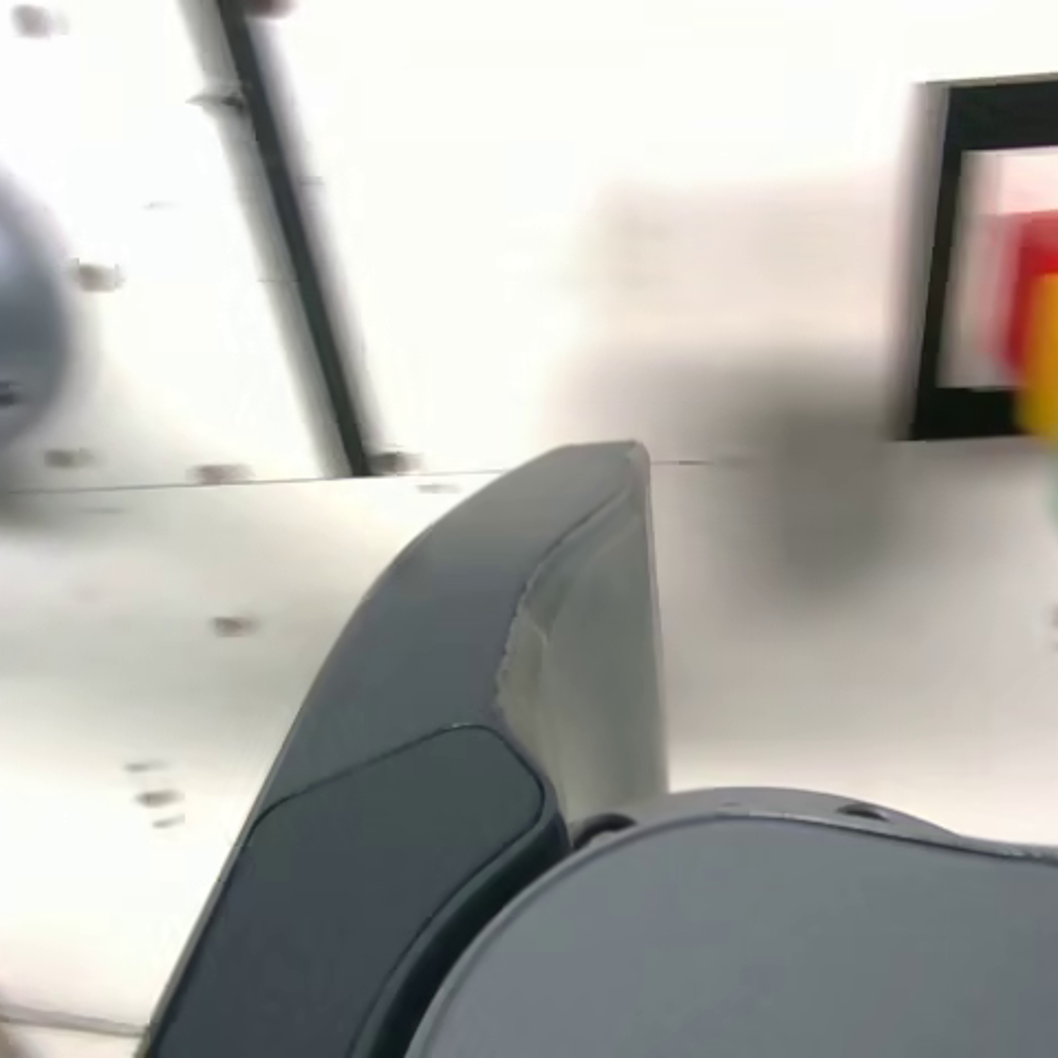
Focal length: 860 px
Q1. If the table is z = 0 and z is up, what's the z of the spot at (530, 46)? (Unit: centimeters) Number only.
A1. 0.0

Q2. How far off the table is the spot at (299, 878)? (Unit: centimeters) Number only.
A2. 21.7

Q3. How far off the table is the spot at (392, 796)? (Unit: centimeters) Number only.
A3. 21.0

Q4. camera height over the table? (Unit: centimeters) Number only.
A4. 25.8

